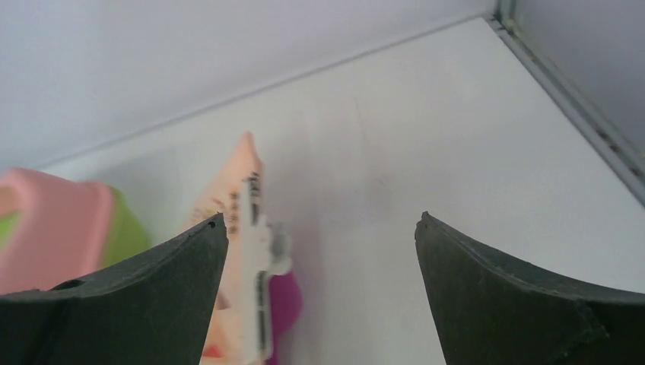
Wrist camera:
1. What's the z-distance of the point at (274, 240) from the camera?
253 millimetres
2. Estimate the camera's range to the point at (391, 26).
545 millimetres
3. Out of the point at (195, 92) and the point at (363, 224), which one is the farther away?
the point at (195, 92)
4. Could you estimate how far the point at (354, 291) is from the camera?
322 millimetres
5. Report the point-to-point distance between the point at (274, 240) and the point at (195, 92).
452 millimetres
